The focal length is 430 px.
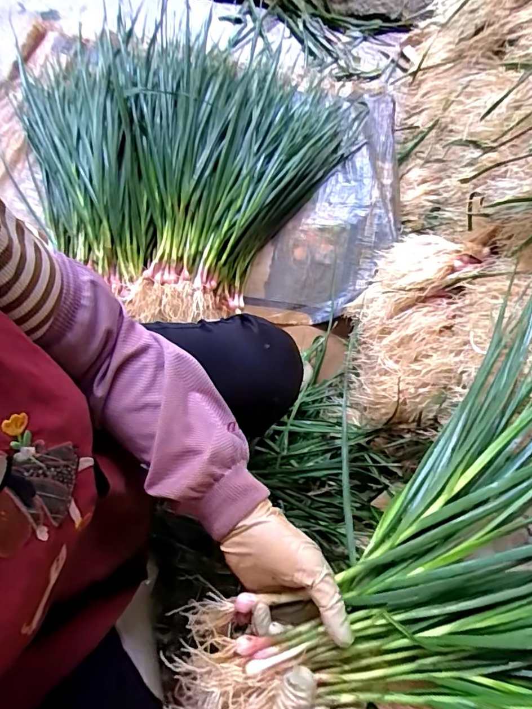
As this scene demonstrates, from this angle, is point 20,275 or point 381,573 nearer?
point 20,275

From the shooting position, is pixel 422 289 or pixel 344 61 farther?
pixel 344 61

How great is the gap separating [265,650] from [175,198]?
2.192 feet

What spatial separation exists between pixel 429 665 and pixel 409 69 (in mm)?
1091

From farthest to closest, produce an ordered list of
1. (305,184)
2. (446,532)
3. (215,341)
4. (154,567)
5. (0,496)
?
(305,184)
(154,567)
(215,341)
(446,532)
(0,496)

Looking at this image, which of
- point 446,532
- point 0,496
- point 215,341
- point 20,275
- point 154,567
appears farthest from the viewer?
point 154,567

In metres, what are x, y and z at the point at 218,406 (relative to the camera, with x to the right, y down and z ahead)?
(-0.043, 0.047, 0.387)

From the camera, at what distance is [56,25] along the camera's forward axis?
3.120 feet

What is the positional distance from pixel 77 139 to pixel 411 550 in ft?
2.754

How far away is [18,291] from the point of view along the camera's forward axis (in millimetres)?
271

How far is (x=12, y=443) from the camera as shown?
25.0 centimetres

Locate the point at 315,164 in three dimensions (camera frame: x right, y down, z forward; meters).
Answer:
(0.103, -0.393, 0.884)

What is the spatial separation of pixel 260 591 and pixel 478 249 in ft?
1.646

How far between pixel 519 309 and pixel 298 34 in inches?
34.10

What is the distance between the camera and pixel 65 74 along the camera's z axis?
893mm

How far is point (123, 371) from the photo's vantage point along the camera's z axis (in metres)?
0.362

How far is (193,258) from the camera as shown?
752 mm

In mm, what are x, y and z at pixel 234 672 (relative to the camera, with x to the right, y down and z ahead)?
(-22, 226, 304)

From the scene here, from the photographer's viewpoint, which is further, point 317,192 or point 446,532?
point 317,192

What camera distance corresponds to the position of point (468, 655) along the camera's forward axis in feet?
1.046

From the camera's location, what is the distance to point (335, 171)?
2.907 feet

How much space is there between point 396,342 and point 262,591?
0.392m

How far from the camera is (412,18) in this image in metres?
0.982
